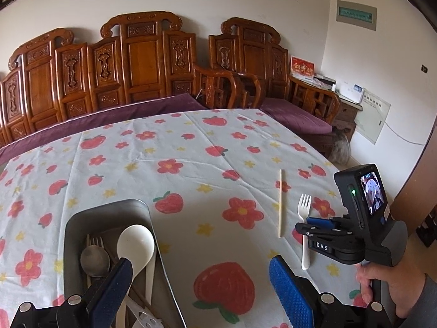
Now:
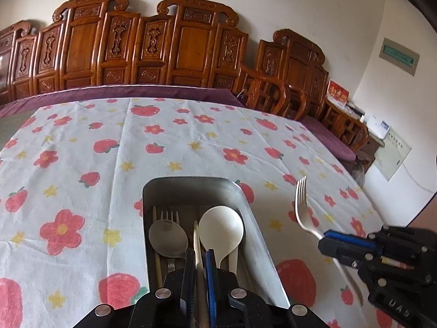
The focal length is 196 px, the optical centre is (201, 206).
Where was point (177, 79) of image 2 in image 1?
[135, 96]
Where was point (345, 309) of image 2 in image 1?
hidden
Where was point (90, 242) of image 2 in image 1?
[46, 272]
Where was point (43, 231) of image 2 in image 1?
[17, 269]
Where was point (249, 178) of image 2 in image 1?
[182, 186]
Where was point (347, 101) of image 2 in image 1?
[314, 74]
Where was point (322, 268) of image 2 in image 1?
[263, 267]
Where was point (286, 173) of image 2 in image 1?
[227, 169]
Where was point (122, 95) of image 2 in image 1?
[83, 128]
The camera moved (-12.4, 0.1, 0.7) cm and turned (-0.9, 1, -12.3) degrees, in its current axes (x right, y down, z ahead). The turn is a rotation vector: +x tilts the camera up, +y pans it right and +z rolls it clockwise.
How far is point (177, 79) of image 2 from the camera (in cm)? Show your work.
In image 1: (135, 96)
Lens distortion: too large to triangulate
Depth by eye ≈ 101.9 cm
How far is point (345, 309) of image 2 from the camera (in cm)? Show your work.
In image 1: hidden, so can't triangulate
Depth by eye ≈ 20.8 cm
